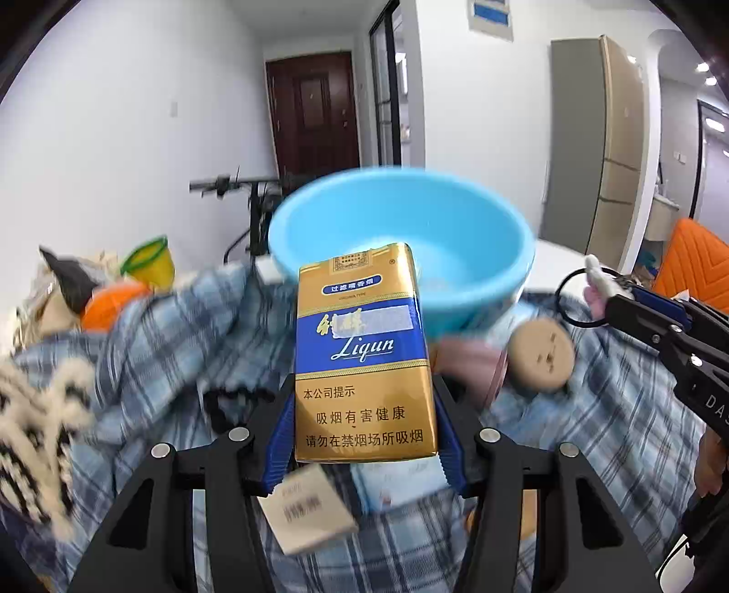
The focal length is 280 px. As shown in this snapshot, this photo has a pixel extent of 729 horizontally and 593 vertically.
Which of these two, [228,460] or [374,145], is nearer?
[228,460]

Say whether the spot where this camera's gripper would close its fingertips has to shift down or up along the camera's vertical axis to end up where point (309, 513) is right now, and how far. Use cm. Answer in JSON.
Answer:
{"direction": "down", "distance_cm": 9.4}

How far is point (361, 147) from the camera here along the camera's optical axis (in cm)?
353.2

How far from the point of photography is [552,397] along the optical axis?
23.1 centimetres

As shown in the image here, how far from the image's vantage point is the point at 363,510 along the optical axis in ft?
0.536

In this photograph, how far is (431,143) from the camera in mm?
1353

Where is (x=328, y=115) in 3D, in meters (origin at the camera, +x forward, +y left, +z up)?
(3.277, 0.516, 2.738)

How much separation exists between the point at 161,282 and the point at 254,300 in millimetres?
258

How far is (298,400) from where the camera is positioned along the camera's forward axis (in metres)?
0.101

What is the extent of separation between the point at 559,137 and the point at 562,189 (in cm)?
37.4

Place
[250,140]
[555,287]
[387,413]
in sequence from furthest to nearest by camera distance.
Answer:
[250,140]
[555,287]
[387,413]

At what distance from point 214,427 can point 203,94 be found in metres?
1.868

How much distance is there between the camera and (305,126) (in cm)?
332.8

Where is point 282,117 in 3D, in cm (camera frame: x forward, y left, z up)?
(318.9, 117.1, 270.8)

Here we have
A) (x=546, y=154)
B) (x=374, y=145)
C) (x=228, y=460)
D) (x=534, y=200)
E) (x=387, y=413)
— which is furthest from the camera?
(x=374, y=145)

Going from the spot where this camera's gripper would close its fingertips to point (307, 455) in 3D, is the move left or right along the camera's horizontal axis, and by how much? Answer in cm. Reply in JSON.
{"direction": "left", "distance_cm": 2.1}

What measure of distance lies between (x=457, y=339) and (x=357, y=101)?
407.3 cm

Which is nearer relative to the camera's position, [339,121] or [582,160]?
[582,160]

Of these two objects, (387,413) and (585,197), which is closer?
(387,413)

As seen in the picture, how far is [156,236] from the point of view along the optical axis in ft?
2.746

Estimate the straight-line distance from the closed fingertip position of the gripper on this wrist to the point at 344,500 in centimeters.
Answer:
12.7

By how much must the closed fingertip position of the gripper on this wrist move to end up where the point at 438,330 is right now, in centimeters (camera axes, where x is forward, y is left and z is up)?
(12.8, -7.0, 1.4)

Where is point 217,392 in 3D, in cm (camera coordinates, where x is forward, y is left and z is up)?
(20.9, 12.6, -7.2)

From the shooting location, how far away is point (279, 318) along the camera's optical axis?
0.367 metres

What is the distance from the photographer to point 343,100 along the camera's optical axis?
3.155 m

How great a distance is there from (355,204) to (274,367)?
0.885 ft

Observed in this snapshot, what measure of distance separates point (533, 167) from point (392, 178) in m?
1.696
